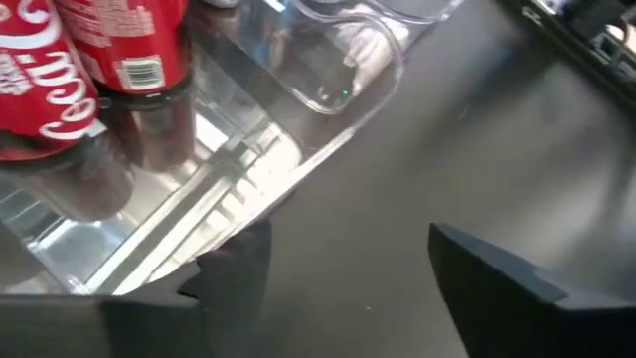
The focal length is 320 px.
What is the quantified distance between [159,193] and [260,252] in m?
0.127

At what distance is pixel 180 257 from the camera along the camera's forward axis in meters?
0.181

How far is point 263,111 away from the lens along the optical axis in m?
0.232

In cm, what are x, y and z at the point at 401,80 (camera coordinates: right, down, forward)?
(7.2, -9.1, 28.5)

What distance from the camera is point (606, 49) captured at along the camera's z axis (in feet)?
1.216

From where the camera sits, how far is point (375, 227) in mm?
224

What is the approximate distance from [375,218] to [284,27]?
0.172m

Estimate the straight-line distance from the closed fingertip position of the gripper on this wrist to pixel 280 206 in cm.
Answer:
10.7

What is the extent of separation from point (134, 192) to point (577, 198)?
14.39 inches

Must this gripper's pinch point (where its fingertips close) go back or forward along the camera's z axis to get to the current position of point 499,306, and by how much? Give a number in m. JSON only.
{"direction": "back", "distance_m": 0.039}

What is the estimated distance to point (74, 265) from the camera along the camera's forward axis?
0.165 m

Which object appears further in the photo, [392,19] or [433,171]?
[392,19]

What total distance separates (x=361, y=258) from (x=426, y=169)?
0.094 m

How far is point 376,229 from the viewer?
0.735 feet

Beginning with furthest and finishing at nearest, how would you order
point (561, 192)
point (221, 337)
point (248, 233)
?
point (561, 192) → point (248, 233) → point (221, 337)

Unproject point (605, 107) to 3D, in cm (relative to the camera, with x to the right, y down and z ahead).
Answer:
(32.9, -8.6, 36.7)

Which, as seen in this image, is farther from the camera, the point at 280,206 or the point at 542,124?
the point at 542,124

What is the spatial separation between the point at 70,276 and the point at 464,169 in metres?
0.276

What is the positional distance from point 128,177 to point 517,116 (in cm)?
33.8

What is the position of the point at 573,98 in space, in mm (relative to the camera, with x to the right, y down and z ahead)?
(282, -93, 355)

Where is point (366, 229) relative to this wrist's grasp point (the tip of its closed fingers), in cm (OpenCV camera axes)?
(2.1, 1.3, 11.2)

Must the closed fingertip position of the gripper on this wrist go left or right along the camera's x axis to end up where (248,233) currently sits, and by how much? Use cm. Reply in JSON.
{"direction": "left", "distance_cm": 3.1}

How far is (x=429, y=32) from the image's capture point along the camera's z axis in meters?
0.323

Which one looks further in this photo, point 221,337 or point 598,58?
point 598,58

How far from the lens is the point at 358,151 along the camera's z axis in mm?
243

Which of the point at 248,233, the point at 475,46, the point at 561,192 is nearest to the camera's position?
the point at 248,233

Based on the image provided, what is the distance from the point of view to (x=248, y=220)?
0.656 feet
